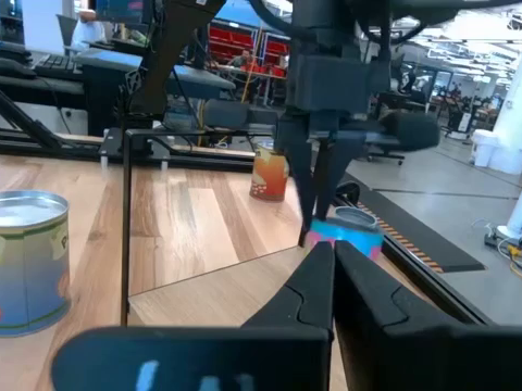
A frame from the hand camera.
Q: Given the gripper's current pointing direction, how far ahead of the fingertips is the can at x=13, y=222? Use cm. Roughly is fine.
A: 14 cm along the approach axis.
Q: With respect to the gripper, is the can at x=13, y=222 located on the left or on the right?
A: Going by the photo, left.
